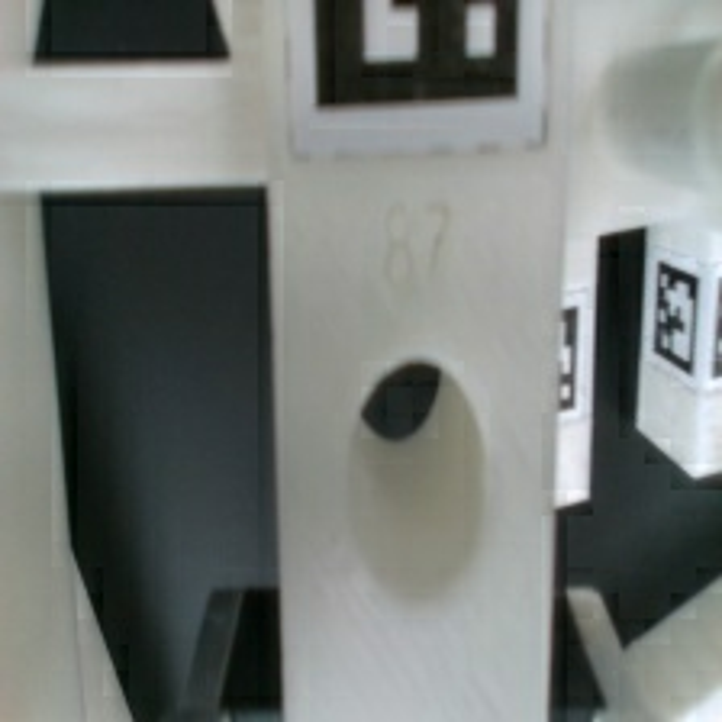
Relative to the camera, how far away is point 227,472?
193 millimetres

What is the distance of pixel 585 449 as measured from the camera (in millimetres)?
181

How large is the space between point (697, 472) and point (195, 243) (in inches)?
7.23

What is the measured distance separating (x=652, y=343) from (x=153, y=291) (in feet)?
0.61

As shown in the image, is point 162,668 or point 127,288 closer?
point 127,288

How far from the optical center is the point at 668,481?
0.21m

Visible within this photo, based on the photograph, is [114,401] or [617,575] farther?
[617,575]

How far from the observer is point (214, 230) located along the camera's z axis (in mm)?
178

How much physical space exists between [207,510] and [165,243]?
2.32 inches

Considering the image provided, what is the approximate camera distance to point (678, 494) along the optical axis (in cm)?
21.4

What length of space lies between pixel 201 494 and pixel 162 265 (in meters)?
0.05

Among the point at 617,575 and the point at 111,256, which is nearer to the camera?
the point at 111,256

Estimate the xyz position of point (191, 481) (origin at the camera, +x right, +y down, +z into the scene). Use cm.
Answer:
(-6.6, 2.7, 19.3)

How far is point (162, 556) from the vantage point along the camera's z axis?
7.74 inches

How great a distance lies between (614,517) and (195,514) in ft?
0.56

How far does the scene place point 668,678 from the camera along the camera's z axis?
0.21 m

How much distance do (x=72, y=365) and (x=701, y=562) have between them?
0.26 metres

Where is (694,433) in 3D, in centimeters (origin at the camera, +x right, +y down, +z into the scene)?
(11.7, 1.6, 18.2)

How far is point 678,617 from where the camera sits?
0.22 metres

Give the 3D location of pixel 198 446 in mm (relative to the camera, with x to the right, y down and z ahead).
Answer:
(-63, 19, 191)

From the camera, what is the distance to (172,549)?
197 millimetres
